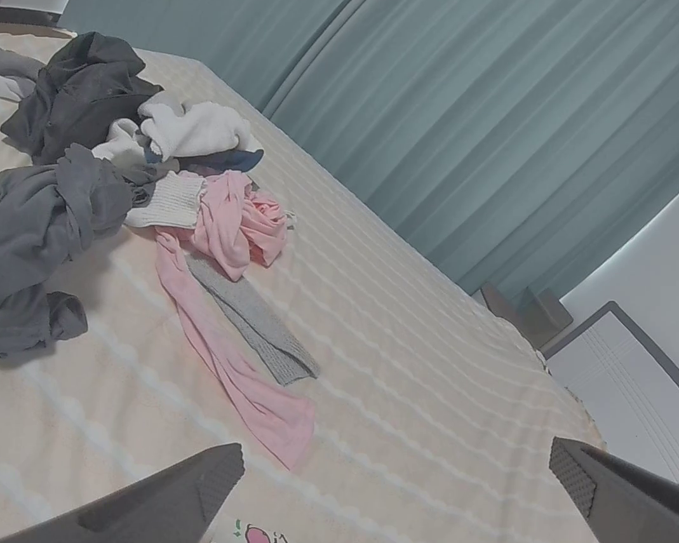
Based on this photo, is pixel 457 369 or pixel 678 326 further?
pixel 678 326

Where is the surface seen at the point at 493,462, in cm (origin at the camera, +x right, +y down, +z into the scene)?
(28.4, 36.7, 52.4)

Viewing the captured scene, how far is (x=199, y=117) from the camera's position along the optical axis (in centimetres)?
44.9

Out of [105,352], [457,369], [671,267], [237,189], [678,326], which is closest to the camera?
[105,352]

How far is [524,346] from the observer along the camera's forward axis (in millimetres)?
1213

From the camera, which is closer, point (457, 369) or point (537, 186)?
point (457, 369)

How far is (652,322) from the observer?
922 millimetres

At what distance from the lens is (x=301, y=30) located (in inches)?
49.43

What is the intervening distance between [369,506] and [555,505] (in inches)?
18.35

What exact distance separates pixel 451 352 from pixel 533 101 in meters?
1.16

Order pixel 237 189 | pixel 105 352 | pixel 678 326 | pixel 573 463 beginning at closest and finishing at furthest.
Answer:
1. pixel 573 463
2. pixel 105 352
3. pixel 237 189
4. pixel 678 326

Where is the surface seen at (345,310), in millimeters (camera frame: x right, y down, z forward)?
(10, 73, 609)

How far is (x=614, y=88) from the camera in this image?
1043 mm

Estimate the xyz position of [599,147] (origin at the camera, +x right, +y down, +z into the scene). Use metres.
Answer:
(1.167, -0.594, 1.170)

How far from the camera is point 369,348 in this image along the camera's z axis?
22.34 inches

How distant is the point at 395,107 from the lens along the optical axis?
4.327ft

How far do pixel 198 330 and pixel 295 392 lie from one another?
137mm

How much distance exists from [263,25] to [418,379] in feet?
5.09

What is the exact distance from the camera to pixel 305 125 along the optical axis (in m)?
1.43

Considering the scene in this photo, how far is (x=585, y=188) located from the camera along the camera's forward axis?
1284mm

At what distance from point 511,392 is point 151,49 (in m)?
2.12

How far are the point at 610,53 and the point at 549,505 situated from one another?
1.73 m

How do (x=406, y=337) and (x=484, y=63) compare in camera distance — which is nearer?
(x=406, y=337)
